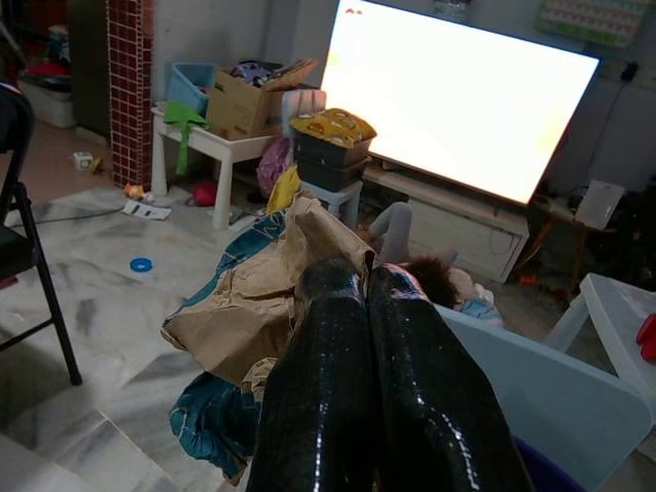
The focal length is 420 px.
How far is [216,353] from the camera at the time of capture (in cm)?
11.9

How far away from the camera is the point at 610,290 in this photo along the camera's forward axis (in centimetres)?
106.0

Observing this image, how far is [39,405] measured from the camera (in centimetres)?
93.0

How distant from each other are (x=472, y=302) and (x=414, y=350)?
1.189 metres

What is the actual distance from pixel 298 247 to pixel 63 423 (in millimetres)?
1058

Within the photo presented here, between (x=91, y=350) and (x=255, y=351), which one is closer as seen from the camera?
(x=255, y=351)

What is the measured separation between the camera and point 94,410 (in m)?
0.948

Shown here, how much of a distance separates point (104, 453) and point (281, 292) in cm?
98.9

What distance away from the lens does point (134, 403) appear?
98.3 cm

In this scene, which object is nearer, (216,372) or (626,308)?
(216,372)

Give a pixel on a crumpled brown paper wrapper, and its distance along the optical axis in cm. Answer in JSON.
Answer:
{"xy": [256, 296], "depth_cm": 11.8}

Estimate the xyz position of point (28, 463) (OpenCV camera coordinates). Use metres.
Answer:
(-0.607, 0.444, 0.833)

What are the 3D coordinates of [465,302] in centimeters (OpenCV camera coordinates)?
(39.1, 17.2, 119.7)

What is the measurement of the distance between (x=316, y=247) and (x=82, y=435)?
3.404 ft

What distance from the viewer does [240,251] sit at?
0.508ft

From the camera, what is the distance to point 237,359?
0.382ft

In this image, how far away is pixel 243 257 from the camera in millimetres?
138

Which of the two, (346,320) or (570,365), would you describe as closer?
(346,320)
